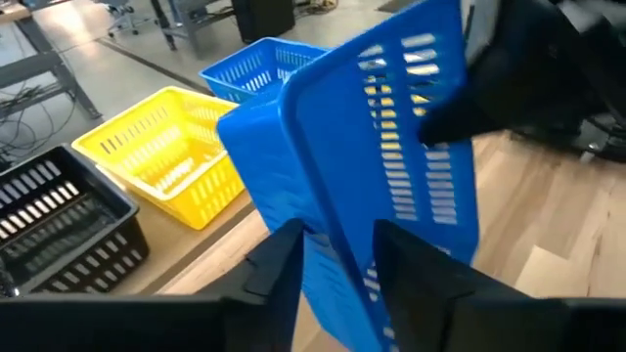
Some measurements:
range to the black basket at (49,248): 29 cm
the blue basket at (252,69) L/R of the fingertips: left
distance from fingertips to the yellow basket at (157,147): 31 cm
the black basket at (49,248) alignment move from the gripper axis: left 25 cm and down 10 cm
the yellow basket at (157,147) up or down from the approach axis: down
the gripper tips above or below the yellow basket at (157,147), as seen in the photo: below
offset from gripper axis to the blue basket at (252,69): left 9 cm and up 5 cm
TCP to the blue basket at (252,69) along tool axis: 32 cm
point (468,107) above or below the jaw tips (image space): above
